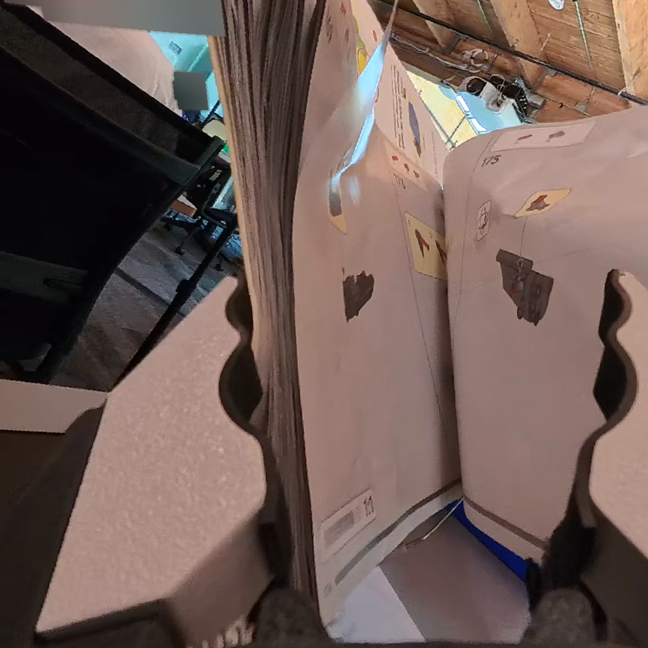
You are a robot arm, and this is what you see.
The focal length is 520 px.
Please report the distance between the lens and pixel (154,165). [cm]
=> It's 105 cm away.
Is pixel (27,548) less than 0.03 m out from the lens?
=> Nope
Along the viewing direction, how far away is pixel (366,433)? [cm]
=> 18 cm, roughly.
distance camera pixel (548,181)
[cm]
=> 19 cm or so.
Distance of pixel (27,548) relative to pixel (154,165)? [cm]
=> Best guess: 105 cm.
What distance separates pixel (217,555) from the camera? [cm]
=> 7 cm.
